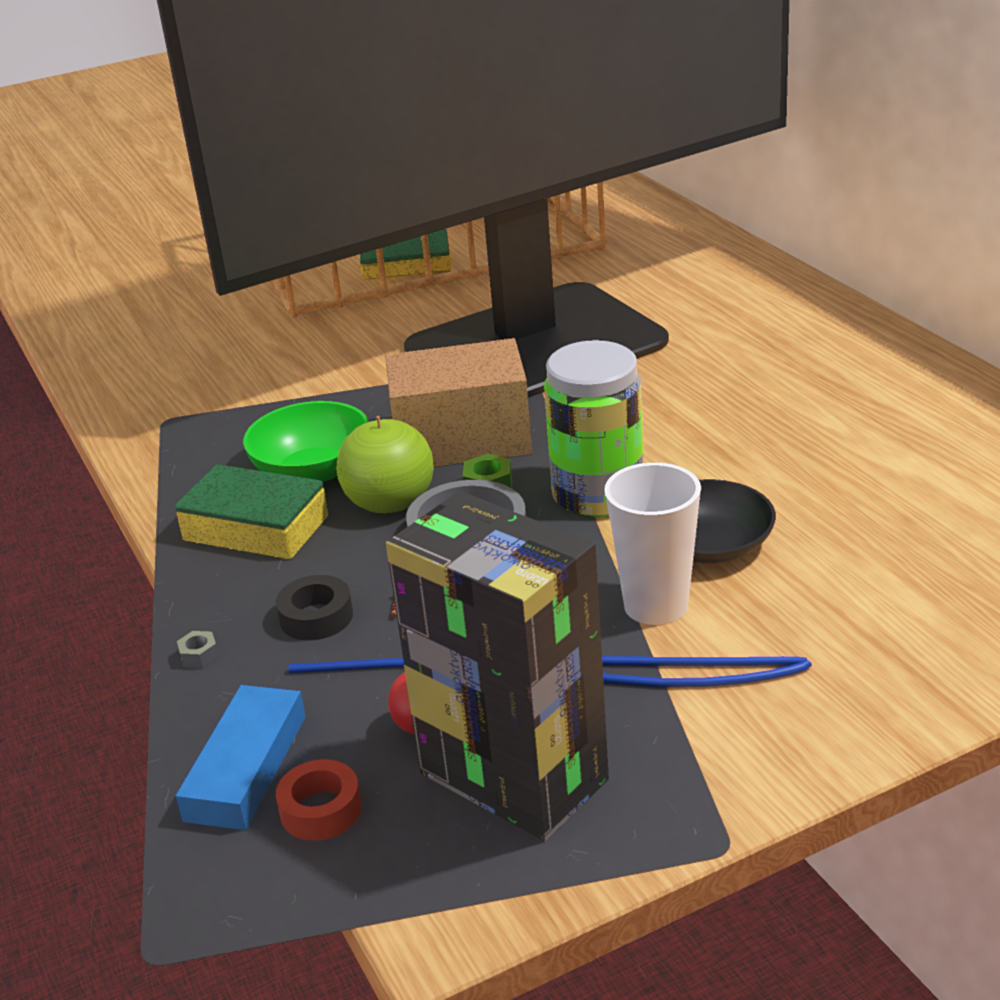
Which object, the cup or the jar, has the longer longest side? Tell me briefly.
Going with the jar.

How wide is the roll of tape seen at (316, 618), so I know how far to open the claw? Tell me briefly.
About 5.3 centimeters.

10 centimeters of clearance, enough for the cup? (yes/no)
Yes

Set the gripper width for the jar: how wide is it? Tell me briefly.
Around 7.4 centimeters across.

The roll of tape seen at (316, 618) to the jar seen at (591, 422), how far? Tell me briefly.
Straight line: 25.5 centimeters.

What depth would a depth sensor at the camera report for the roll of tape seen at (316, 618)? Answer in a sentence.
The roll of tape seen at (316, 618) sits about 107.1 centimeters away.

